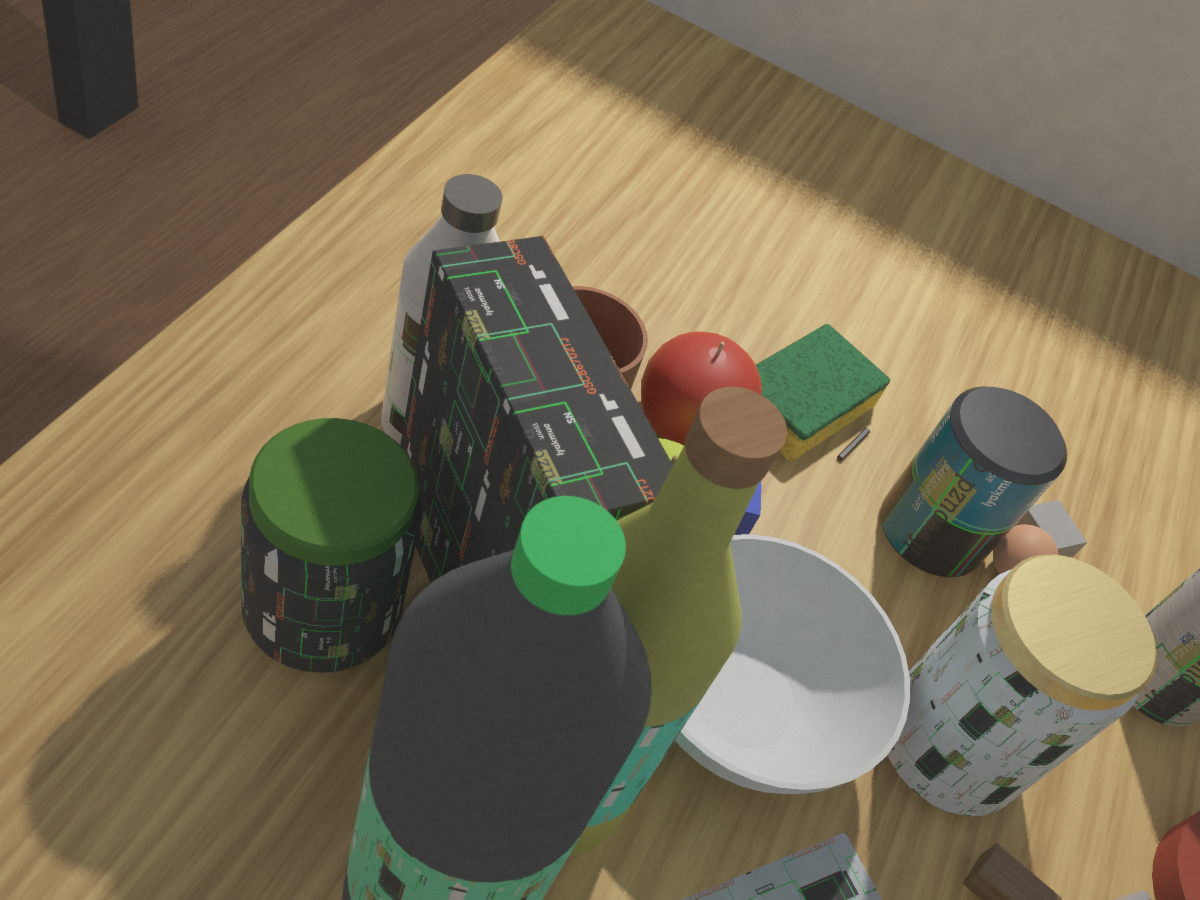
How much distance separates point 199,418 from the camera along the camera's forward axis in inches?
27.80

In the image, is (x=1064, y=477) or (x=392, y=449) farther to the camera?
(x=1064, y=477)

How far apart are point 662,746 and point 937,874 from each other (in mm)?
222

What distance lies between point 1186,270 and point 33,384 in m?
1.487

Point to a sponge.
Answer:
(819, 387)

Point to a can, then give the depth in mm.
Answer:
[972, 480], 693 mm

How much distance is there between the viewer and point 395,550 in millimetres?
563

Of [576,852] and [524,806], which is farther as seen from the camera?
[576,852]

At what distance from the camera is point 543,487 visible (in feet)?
1.622

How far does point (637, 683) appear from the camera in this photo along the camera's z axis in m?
0.381

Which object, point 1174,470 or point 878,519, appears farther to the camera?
point 1174,470

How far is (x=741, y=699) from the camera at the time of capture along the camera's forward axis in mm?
670

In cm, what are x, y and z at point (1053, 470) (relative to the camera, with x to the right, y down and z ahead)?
(26.3, 1.2, 68.9)

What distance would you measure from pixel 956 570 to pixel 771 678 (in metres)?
0.156

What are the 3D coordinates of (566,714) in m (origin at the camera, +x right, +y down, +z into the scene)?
(-0.010, 0.079, 0.355)

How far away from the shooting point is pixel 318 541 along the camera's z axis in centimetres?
53.6

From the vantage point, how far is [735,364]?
2.423ft

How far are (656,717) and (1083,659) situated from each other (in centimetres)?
22.4

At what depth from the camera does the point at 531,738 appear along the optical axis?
356 mm
